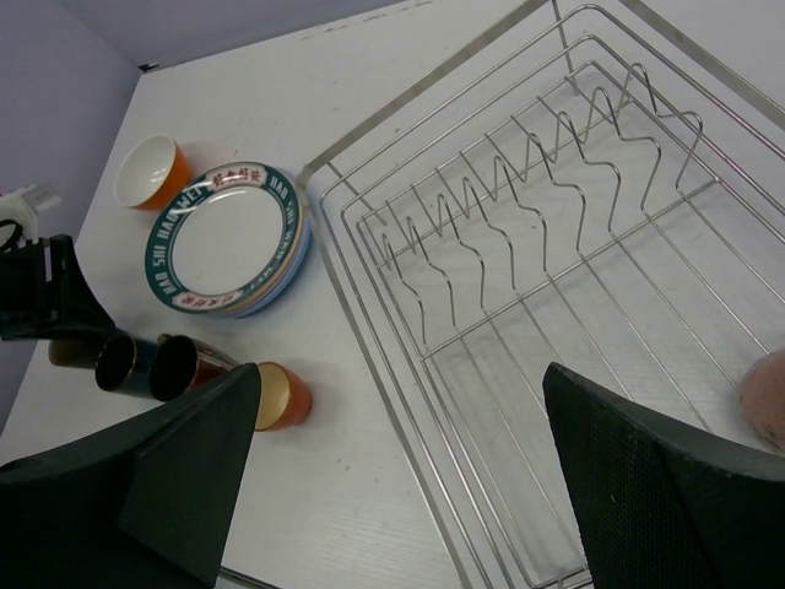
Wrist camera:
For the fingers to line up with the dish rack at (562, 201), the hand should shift 14.6 cm right.
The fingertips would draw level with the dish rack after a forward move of 26.8 cm.
